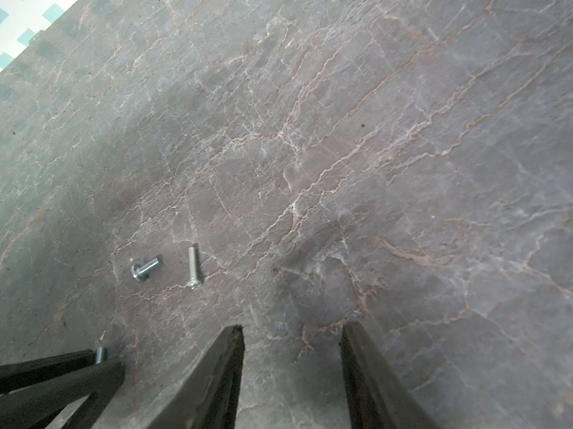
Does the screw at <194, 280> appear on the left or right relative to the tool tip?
left
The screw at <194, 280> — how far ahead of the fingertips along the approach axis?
0.046 meters
